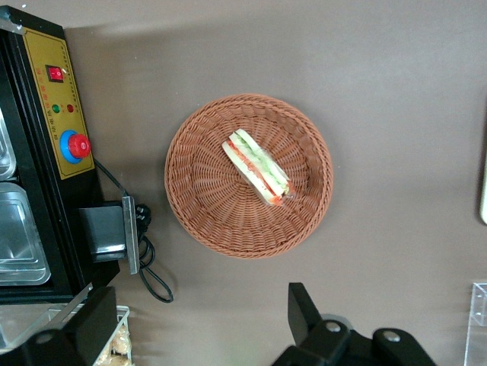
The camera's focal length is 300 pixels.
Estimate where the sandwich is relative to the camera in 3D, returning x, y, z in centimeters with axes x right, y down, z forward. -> [3.8, -0.5, 44.1]
